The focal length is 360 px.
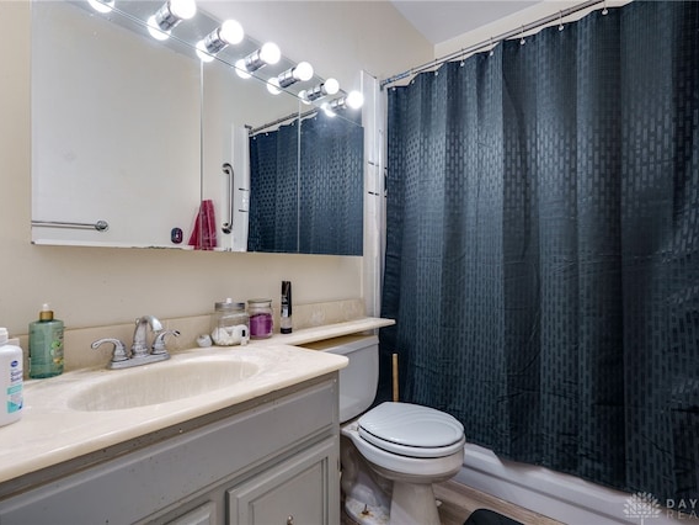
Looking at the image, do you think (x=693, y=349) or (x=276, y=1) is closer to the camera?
(x=693, y=349)

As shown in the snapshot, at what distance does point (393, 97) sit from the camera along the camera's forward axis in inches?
79.3

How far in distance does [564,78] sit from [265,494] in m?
1.82

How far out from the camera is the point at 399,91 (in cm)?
200

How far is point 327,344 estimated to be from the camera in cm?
155

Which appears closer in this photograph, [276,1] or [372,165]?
[276,1]

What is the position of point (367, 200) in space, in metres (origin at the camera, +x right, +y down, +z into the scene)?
(0.10, -0.35, 1.99)

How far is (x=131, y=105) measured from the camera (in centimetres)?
112

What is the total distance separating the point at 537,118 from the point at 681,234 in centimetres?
71

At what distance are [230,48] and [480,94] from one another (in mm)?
1122

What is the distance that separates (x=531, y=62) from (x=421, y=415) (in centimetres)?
160

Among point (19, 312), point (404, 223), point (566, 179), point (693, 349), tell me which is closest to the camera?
point (19, 312)

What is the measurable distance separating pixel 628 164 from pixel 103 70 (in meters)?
1.79

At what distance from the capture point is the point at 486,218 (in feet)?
5.35

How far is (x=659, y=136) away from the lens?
1.24 m

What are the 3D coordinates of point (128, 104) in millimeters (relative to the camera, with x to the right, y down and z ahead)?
(-663, -477, 1112)

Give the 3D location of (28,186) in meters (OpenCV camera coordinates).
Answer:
(-0.81, -0.19, 0.95)

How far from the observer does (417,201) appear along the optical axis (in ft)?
6.18

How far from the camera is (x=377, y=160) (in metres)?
2.04

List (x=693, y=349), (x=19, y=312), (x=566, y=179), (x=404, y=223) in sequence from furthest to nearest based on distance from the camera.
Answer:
(x=404, y=223), (x=566, y=179), (x=693, y=349), (x=19, y=312)

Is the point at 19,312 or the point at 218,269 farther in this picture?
the point at 218,269

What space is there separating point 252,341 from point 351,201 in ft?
2.92

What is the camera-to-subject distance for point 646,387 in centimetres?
126
